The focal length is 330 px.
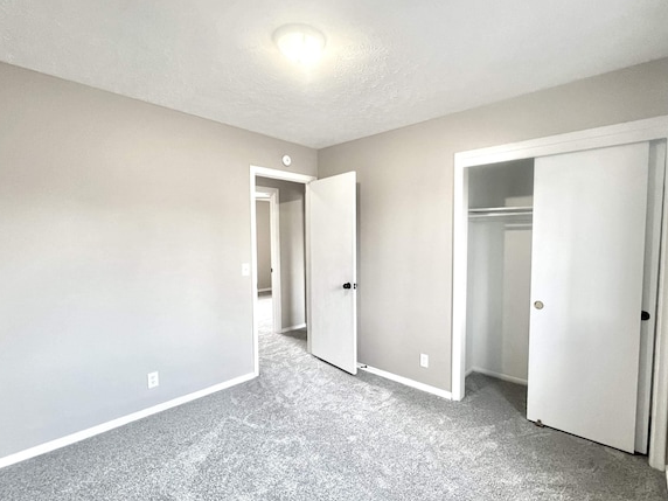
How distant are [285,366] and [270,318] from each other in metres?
2.33

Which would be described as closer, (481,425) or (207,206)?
(481,425)

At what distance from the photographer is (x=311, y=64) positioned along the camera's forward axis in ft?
6.60

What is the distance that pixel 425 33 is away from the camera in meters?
1.71

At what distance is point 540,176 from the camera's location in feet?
7.63

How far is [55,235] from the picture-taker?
2212 mm

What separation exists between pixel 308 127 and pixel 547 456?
3132 millimetres

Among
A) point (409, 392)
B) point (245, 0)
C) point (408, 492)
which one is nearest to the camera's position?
point (245, 0)

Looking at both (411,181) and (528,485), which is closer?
(528,485)

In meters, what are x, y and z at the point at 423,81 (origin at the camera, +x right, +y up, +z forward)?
(0.59, 1.12, 2.20)

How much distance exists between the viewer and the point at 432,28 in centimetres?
167

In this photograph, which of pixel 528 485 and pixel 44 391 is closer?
pixel 528 485

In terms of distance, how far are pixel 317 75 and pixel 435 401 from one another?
2.68 meters

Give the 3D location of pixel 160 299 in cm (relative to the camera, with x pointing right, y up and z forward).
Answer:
(-140, -40, 269)

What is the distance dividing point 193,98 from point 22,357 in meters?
2.06

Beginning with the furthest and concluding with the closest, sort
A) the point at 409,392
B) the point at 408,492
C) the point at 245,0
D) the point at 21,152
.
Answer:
the point at 409,392 > the point at 21,152 > the point at 408,492 > the point at 245,0

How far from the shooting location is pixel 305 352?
406cm

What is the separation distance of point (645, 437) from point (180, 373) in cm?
337

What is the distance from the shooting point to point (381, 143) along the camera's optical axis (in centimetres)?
327

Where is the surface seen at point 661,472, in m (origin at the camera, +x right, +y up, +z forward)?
(1.91, -1.30, 1.84)

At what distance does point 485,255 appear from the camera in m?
3.31

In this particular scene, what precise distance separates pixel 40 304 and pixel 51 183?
779 millimetres

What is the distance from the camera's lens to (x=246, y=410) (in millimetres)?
2669
